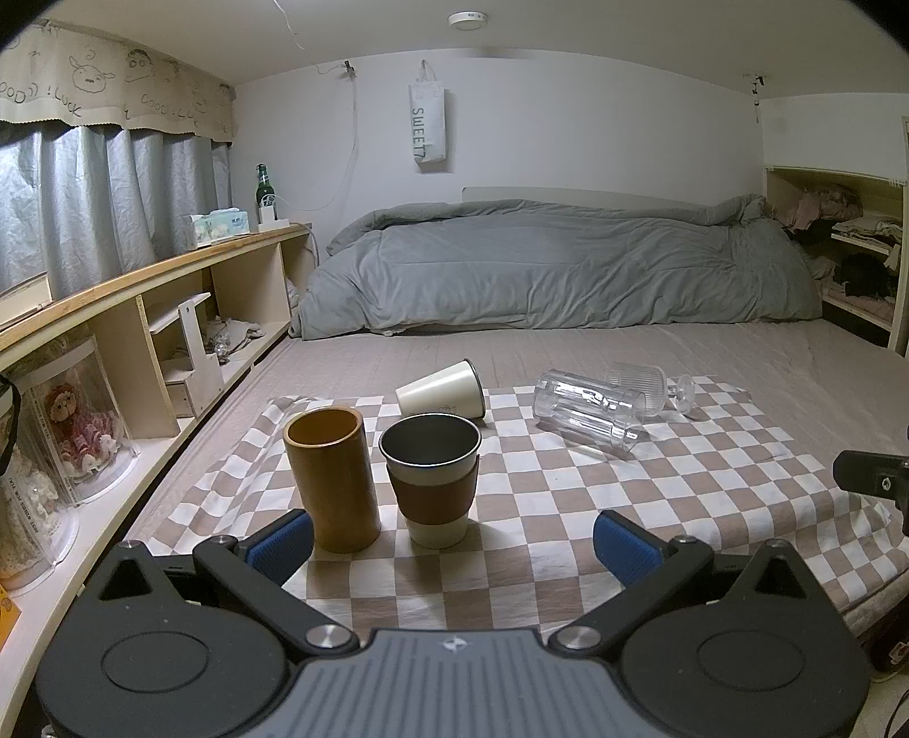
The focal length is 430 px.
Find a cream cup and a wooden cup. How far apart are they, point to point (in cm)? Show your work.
Cream cup: at (441, 392), depth ≈ 55.0 cm
Wooden cup: at (333, 477), depth ≈ 34.2 cm
Offset in the image plane ≈ 11.6 cm
Depth offset = 55.0 - 34.2 = 20.8 cm
Total distance = sqrt(offset in the image plane^2 + depth offset^2) = sqrt(11.6^2 + 20.8^2) = 23.8 cm
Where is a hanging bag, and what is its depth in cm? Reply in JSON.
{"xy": [426, 122], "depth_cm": 119.4}
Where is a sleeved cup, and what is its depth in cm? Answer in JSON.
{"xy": [432, 477], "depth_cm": 33.5}
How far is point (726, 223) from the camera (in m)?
1.388
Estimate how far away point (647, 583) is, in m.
0.075
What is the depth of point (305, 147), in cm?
128.7
